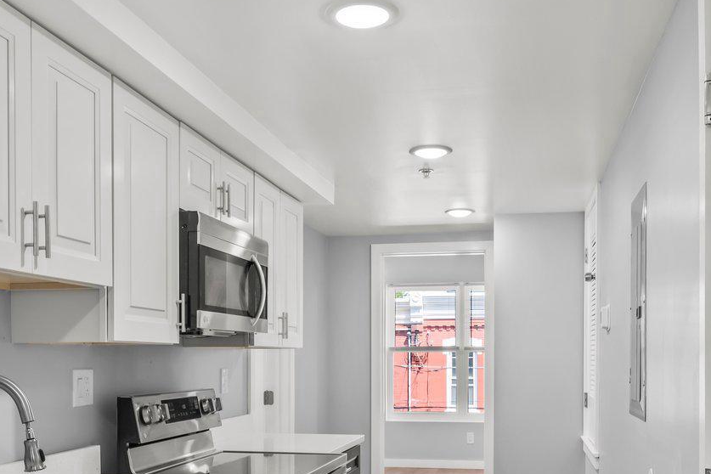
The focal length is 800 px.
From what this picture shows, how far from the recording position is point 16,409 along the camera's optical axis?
7.74 feet

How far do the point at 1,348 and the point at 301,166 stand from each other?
6.00 ft

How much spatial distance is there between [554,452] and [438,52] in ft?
10.6

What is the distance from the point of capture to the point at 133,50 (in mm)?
2323

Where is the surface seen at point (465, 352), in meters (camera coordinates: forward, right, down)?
(9.08, 1.26, 1.35)

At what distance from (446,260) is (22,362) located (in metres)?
7.09

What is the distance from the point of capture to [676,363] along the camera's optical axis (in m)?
1.98

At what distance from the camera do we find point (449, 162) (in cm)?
391

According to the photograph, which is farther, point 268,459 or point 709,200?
point 268,459

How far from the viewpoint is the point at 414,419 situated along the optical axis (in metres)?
9.06

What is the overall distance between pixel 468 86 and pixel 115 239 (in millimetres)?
1294

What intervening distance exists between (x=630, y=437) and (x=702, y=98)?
1.51m

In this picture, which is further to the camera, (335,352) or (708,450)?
(335,352)

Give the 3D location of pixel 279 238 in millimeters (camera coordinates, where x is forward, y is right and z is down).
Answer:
(3996, -366, 27)

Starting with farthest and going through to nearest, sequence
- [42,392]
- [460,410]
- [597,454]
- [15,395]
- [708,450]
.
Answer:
1. [460,410]
2. [597,454]
3. [42,392]
4. [15,395]
5. [708,450]

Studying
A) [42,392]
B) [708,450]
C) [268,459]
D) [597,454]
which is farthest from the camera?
[597,454]

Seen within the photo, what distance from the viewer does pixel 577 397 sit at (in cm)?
499

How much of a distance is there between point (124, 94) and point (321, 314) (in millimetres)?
3603

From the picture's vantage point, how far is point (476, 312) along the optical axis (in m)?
9.13

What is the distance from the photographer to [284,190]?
4.10 meters

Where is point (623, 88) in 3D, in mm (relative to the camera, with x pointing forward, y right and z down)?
(2900, 937, -497)

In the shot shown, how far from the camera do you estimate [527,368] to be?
5049 millimetres

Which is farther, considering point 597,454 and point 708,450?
point 597,454
